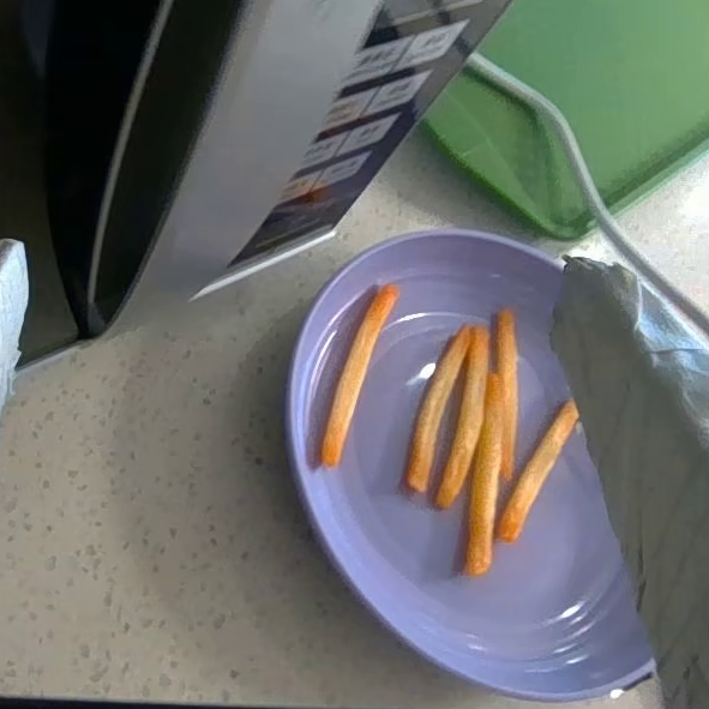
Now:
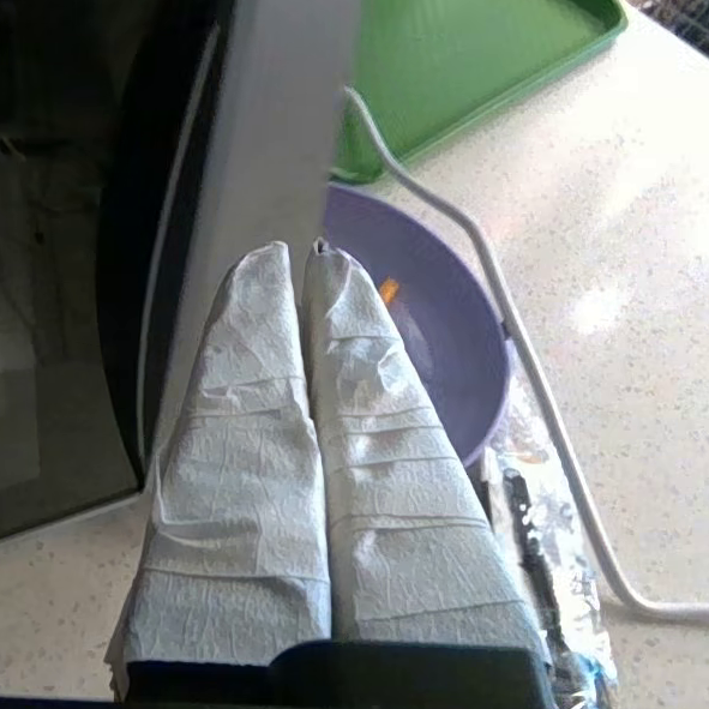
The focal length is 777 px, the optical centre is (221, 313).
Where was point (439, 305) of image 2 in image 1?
hidden
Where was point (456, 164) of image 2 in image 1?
[655, 219]
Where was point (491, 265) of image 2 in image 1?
hidden
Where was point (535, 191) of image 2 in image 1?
out of view
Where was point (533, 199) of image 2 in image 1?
out of view
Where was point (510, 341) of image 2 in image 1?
out of view
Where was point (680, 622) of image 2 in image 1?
out of view
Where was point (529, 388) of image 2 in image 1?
out of view
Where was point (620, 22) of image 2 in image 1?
out of view
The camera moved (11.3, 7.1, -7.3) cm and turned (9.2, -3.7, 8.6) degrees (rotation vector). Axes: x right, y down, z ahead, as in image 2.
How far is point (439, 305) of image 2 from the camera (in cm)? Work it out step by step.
In image 1: hidden, so can't triangulate
Estimated depth ≈ 40.6 cm
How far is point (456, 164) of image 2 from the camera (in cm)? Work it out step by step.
In image 1: (655, 219)
Lens distortion: small
Without the rotation = (655, 219) rotated by (-9.2, 3.7, -8.6) degrees = (707, 273)
Shift in x = 707 - 456 = 251 px
Pixels from centre = 707 - 221 = 486 px
Depth = (focal length * move right - pixels from centre * move ahead) / shift = (777 * 11.3 - 486 * (-7.3)) / 251 = (8780.1 - (-3547.8)) / 251 = 12327.9 / 251 = 49.1 cm
